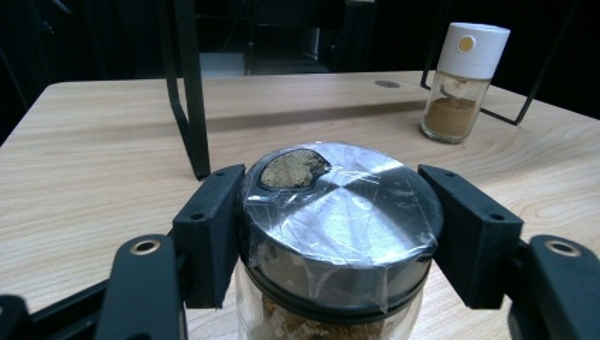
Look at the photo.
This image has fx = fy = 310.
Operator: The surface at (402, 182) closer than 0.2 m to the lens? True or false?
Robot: true
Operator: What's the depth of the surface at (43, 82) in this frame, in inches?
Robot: ~48.2 in
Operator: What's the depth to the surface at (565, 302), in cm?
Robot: ~4.9 cm
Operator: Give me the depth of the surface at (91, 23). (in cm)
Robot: ~174.8 cm
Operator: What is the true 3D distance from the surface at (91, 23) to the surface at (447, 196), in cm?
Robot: ~224.3 cm
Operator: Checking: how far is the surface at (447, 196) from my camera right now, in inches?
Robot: ~3.3 in
